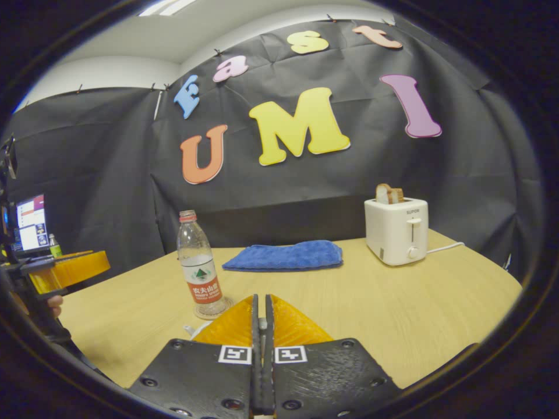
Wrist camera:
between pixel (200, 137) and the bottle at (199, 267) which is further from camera Pixel (200, 137)
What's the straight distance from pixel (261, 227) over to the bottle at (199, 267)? Roughly 56.1cm
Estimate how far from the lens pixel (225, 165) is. Roughly 87.0cm
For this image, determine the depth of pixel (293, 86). Roughly 67.0cm
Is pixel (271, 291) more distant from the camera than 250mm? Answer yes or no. Yes
